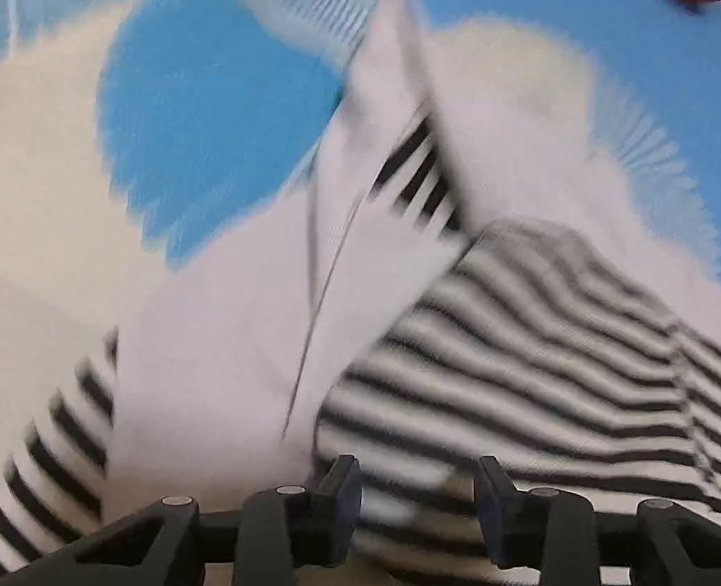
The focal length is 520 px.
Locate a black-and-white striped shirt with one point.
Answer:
[547,358]

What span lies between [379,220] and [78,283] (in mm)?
126

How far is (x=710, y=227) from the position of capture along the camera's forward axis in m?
0.341

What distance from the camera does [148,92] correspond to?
0.219m

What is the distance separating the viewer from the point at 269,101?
239mm

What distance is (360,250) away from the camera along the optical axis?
0.210m

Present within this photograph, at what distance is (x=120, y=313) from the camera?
0.610 ft

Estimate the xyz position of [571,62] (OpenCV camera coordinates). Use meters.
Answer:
(0.152, -0.177, 0.341)

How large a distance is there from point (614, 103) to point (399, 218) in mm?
239

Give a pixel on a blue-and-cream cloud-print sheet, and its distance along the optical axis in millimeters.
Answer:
(211, 106), 227 millimeters

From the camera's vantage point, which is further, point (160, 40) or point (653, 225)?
point (653, 225)

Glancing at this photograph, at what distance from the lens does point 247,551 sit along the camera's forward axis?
0.075 metres

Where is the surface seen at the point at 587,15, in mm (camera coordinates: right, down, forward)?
(189, -250, 379)

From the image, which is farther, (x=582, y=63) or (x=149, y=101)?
(x=582, y=63)

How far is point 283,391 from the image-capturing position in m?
0.196

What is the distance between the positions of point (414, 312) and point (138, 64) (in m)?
0.179

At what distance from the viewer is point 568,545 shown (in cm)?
7.3

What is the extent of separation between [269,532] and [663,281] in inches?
11.16

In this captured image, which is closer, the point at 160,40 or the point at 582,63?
the point at 160,40
